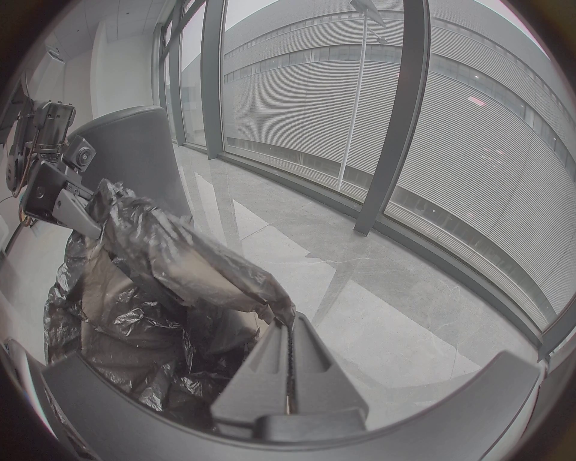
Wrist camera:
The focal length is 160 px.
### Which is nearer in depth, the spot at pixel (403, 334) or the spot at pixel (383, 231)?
the spot at pixel (403, 334)

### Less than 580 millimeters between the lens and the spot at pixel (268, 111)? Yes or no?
no

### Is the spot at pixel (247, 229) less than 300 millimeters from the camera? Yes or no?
no

